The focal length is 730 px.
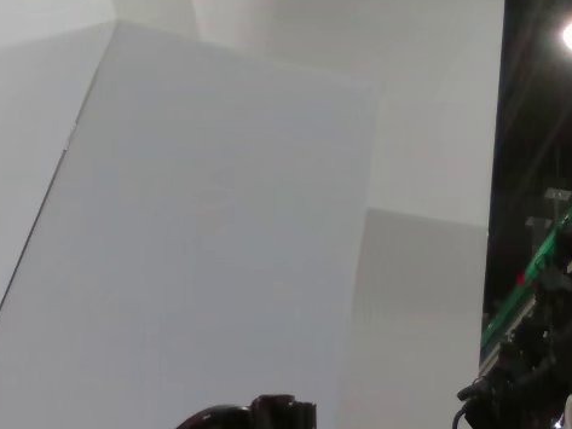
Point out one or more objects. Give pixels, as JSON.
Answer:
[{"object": "glasses", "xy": [267, 419]}]

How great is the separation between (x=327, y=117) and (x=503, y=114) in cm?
397.7

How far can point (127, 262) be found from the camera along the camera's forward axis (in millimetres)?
855

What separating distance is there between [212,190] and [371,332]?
102.7cm

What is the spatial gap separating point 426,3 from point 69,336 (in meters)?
2.02

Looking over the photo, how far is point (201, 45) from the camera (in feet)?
3.37

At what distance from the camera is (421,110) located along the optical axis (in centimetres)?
224.6

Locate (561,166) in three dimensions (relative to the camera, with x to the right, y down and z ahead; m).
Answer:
(1.800, -0.316, 4.908)

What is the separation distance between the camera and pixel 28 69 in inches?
31.49

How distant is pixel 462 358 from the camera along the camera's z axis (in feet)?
6.01

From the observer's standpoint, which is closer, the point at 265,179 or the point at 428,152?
the point at 265,179

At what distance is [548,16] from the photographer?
13.166 feet

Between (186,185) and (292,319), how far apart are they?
0.22 m

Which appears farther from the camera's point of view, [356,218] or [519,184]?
[519,184]

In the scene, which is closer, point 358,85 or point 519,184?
point 358,85

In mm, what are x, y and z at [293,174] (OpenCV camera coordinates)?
(9, -51, 946)

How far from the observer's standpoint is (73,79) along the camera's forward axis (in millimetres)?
911

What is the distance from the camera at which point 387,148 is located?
215.7 centimetres
